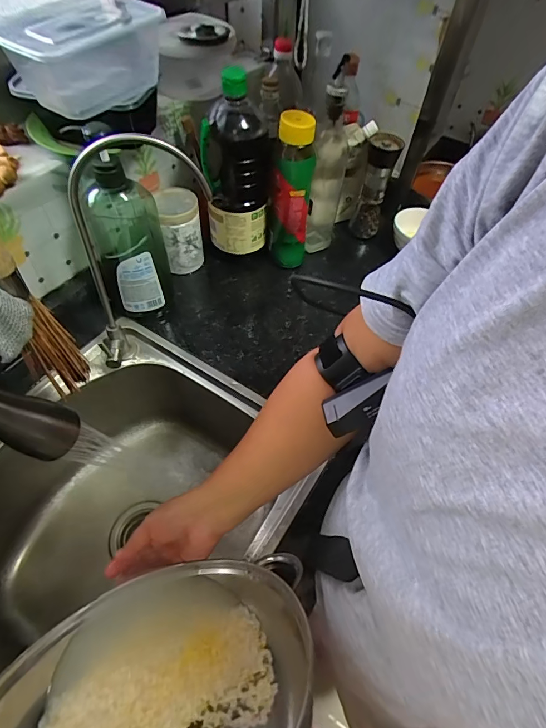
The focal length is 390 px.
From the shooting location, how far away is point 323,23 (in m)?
0.645

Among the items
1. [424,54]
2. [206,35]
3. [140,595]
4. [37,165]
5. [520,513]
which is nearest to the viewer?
[520,513]

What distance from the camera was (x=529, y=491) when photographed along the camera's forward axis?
163 millimetres

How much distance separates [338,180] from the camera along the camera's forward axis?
73.9 cm

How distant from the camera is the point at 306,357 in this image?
38.1 cm

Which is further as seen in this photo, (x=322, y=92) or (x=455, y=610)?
(x=322, y=92)

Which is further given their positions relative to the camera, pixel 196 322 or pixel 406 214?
pixel 406 214

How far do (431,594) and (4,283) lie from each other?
38.3cm

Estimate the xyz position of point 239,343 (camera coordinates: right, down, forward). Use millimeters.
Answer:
(-54, -32, 634)

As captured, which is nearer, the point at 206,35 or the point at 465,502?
the point at 465,502

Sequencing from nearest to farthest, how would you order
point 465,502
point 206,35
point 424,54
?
point 465,502 < point 206,35 < point 424,54

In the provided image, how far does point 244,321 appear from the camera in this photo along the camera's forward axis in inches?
26.10

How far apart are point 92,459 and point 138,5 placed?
64.3 centimetres

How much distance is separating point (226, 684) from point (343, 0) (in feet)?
3.143

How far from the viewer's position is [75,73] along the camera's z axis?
0.503 m

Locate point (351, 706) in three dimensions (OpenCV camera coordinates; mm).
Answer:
(77, 333, 376)

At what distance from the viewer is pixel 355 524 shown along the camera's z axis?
286 mm

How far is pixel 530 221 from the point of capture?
0.178m

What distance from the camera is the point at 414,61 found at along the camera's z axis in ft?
2.349

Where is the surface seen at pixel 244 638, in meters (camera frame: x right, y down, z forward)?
(-0.027, 0.266, 0.378)

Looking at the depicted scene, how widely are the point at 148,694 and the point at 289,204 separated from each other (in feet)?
2.154

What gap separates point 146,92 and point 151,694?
2.103 feet

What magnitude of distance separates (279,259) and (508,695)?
2.189 ft
